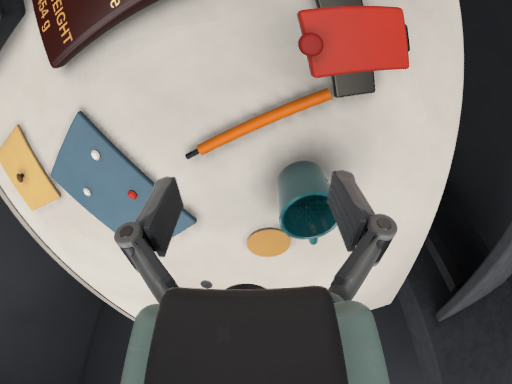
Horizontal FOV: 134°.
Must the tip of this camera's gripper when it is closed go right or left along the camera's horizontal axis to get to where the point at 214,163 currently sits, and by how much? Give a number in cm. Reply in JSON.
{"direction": "left", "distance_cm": 5.1}

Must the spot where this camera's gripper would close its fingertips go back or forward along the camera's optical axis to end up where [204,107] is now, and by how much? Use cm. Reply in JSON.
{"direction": "forward", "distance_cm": 9.0}

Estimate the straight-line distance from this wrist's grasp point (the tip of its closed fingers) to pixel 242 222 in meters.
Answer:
0.20

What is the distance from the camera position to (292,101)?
0.707ft

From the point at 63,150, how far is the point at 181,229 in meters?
0.23

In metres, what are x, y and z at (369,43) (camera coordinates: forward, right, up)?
(0.113, 0.079, 0.103)

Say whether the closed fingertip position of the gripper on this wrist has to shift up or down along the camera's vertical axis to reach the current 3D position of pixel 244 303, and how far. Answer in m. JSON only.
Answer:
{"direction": "down", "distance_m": 0.021}

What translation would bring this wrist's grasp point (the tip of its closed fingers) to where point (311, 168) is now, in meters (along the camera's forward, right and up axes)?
(0.112, 0.066, 0.025)

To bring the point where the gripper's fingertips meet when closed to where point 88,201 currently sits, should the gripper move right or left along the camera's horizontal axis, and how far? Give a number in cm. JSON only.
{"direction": "left", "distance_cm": 28.3}

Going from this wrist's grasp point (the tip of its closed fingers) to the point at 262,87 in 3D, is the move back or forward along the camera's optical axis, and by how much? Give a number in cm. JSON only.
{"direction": "forward", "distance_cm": 7.7}

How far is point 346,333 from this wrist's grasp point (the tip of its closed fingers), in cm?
10.3

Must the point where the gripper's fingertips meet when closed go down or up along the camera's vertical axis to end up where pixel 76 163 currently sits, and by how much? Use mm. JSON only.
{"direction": "up", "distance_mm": 41}

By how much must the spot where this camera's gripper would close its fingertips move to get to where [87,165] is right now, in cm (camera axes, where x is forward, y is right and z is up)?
(11.7, -24.6, 3.7)

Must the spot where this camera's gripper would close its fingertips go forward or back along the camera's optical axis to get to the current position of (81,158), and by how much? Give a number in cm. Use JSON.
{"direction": "forward", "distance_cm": 11.0}

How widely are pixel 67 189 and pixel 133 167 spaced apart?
0.16 m

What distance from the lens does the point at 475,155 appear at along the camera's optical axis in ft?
2.32

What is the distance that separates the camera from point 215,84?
0.690 feet

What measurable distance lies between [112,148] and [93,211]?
0.489ft

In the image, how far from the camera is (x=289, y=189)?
0.23m

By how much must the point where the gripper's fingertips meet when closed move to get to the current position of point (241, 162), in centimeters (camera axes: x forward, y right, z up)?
(13.4, -1.7, 3.4)
